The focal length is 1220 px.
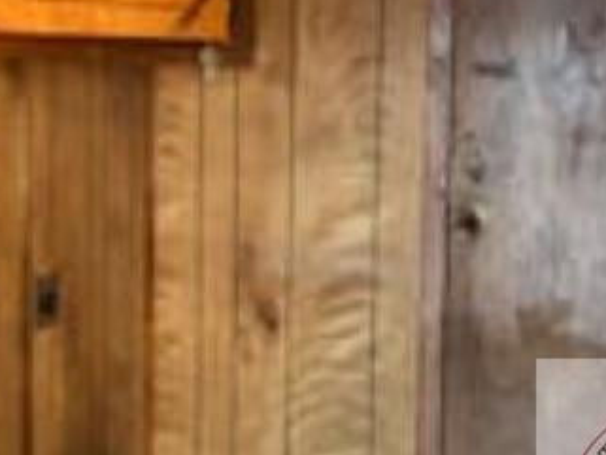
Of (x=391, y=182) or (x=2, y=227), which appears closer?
(x=2, y=227)

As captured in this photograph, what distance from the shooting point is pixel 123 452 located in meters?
3.05

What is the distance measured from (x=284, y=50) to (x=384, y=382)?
849mm

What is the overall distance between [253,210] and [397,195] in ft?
1.21

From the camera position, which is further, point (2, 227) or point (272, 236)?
point (272, 236)

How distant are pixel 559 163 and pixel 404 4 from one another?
0.52 meters

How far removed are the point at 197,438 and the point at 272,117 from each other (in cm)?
86

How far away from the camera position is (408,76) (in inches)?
114

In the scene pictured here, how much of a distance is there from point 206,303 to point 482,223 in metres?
0.73

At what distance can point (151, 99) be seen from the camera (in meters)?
3.10

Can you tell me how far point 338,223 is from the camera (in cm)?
300

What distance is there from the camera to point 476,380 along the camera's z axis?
9.73 ft

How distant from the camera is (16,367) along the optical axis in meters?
2.48

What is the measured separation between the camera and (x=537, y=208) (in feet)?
9.41

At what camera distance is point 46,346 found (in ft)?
8.60

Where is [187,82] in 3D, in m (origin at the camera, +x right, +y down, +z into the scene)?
(-0.29, -0.37, 3.07)

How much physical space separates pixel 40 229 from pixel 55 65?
349 millimetres

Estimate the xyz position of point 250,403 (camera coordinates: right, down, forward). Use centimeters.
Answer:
(-13, 45, 312)

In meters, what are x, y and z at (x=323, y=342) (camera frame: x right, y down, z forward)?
(0.05, 0.29, 3.05)

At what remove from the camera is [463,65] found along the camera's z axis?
2874 millimetres
